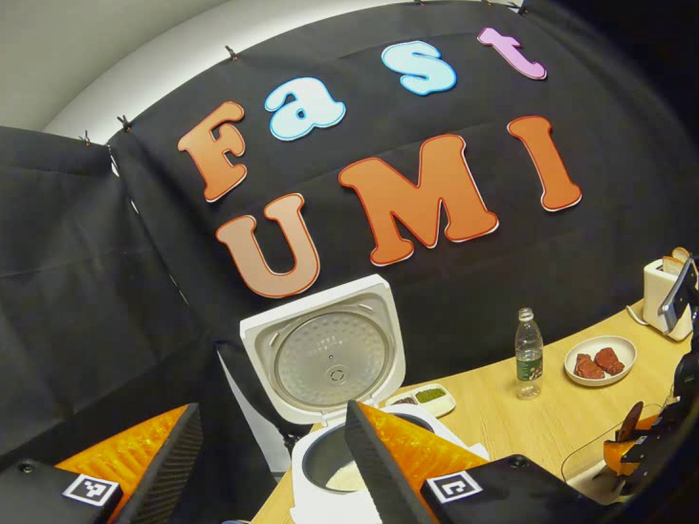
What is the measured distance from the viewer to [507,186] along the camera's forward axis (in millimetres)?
730

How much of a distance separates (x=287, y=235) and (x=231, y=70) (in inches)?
29.03

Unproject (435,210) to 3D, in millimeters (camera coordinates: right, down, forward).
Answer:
(230, -150, 773)

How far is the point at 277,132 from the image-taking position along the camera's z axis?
0.84m

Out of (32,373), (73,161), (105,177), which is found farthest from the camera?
(105,177)

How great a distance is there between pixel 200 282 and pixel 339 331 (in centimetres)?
71.6

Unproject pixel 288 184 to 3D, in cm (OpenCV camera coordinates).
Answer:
(-16.7, -25.7, 84.6)

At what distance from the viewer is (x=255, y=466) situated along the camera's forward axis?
935 mm

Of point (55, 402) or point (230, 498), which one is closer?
point (55, 402)

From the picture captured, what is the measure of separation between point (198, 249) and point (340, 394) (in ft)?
2.55

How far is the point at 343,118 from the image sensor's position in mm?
791

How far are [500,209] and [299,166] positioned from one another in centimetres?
57.2

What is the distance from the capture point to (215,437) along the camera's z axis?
787mm

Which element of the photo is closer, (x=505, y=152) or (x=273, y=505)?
(x=273, y=505)

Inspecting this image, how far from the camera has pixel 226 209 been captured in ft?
2.98

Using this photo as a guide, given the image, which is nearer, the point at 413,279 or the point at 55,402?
the point at 55,402

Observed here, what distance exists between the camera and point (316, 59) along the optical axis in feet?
2.58

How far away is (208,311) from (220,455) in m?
0.60

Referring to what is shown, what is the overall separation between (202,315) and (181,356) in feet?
0.66

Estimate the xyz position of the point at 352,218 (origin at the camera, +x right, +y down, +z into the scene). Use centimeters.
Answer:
(1.1, -13.2, 81.9)

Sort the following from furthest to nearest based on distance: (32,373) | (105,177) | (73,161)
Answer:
1. (105,177)
2. (73,161)
3. (32,373)

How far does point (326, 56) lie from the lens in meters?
0.78

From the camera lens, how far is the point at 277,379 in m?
0.44
